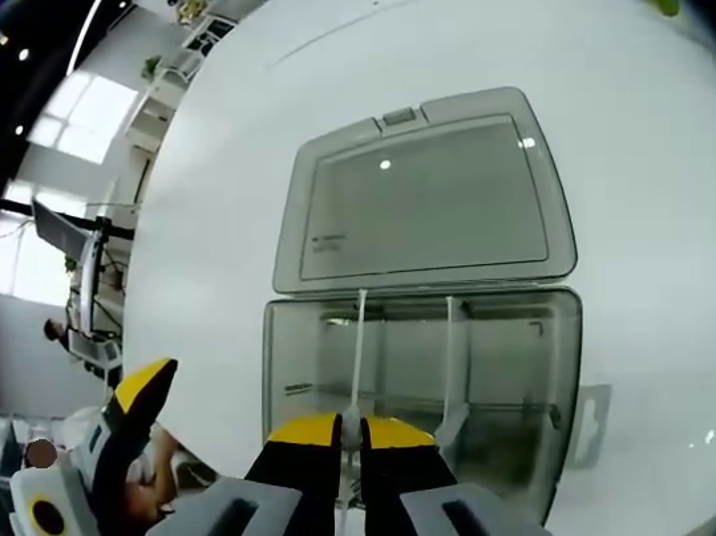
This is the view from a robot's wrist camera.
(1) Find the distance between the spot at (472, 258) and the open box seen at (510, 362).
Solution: 2.4in.
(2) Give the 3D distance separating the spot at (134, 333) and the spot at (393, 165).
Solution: 23.3in.
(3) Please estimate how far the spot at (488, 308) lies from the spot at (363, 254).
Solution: 2.9in.
